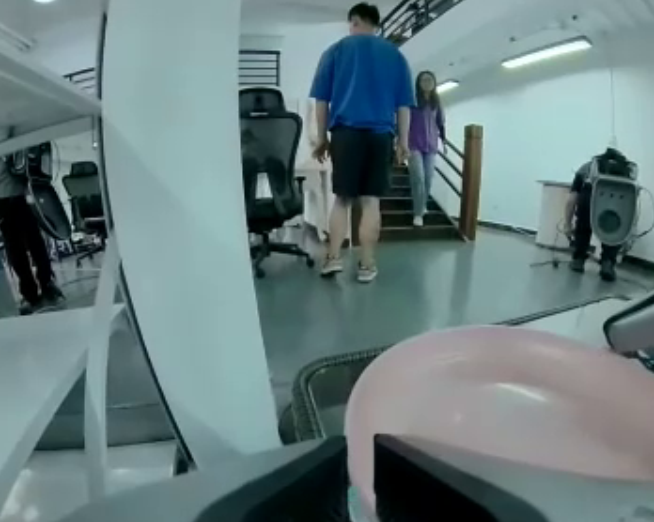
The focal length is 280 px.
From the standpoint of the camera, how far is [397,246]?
2.39 m

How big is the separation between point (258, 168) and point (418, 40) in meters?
3.09

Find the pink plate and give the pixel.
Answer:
(534, 400)

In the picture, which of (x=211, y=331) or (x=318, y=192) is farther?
(x=318, y=192)

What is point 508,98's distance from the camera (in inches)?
118.17

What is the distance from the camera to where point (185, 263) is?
45.8cm

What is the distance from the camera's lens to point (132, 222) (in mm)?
404

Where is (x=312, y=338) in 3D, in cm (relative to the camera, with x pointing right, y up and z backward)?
(-5.6, -29.3, -104.3)

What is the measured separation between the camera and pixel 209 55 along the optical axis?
0.41 metres

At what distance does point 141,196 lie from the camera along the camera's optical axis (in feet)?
1.33

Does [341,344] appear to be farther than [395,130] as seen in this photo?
No

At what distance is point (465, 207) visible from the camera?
268.2 cm

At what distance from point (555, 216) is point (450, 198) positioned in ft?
4.11

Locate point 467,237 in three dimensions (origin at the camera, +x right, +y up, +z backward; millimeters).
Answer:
(1421, 269, -2710)

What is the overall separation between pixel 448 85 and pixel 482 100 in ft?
1.81

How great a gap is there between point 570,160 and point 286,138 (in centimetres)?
297.2

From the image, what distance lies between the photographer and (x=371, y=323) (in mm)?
1141

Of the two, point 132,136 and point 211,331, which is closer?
point 132,136
